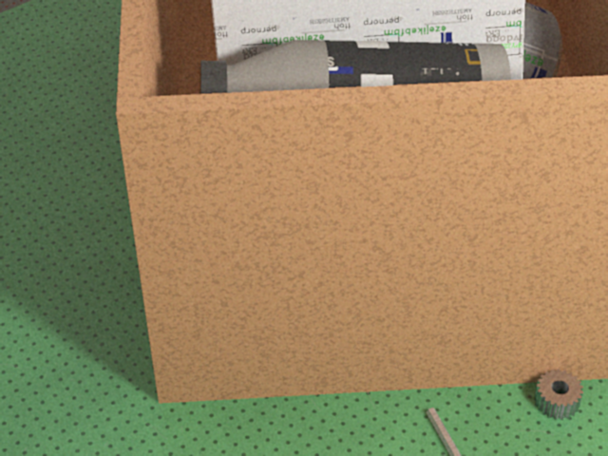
From this vantage point, how far off is the gear at pixel <559, 394>? No need to be exact. Reply in plain English.
From where the picture was taken, the gear at pixel <559, 394> is about 29 in away.
From this vantage point, how far off is point <306, 358>? No need to be exact. Reply in plain English.
From where the picture was taken, point <306, 358> is about 28 in away.
From this vantage point, how far off is point <301, 320>? No need to be exact. Reply in plain English.
From where the picture was taken, point <301, 320> is about 27 in away.
From this vantage point, how far off is point <511, 95>? No need to be exact. Reply in plain English.
From where the picture was taken, point <511, 95> is about 23 in away.
From this vantage point, how far off is point <424, 369>? No need to be exact. Reply in plain English.
From where the picture was taken, point <424, 369> is about 29 in away.
From this vantage point, how far off is point <342, 161>? No need to be exact. Reply in plain English.
From where the picture was taken, point <342, 161> is about 24 in away.
